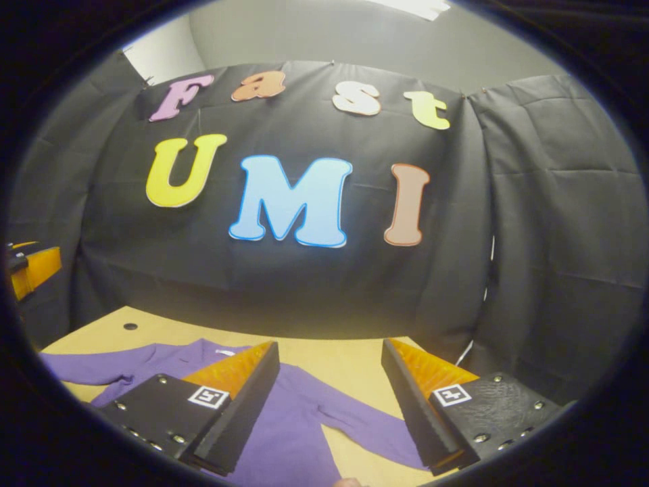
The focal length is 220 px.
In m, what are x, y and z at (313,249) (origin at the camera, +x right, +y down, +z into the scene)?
(-0.032, 0.021, 0.627)

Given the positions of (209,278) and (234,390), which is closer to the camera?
(234,390)

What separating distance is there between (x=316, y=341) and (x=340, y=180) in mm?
563

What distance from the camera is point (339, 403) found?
319mm

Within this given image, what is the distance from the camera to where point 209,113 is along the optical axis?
583mm

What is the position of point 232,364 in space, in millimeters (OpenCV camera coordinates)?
(-51, 74, 94)

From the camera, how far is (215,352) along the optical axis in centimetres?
45.9

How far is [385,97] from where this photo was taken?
646 mm

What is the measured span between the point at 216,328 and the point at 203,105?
0.937 m

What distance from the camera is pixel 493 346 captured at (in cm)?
51.2

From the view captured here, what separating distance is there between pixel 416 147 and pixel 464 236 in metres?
0.401

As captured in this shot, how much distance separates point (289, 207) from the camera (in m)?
0.612

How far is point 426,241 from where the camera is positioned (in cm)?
68.4

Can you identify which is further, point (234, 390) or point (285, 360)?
point (285, 360)

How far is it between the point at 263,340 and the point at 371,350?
33.3cm

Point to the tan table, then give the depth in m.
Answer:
(343, 362), 0.503 m

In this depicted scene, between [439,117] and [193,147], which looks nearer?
[193,147]

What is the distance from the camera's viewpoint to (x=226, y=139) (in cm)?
59.5
